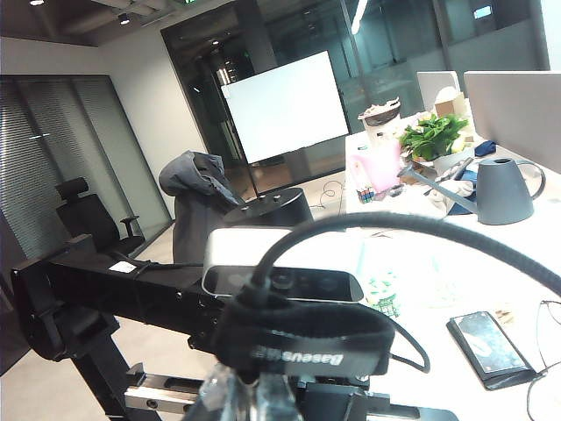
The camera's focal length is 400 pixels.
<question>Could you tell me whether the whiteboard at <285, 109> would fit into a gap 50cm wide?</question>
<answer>nope</answer>
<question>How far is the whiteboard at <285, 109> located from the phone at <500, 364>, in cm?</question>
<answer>Roughly 399cm.</answer>
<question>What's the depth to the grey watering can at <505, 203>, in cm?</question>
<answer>Roughly 112cm from the viewpoint.</answer>
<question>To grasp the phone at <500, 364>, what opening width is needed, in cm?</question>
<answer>Roughly 8cm.</answer>
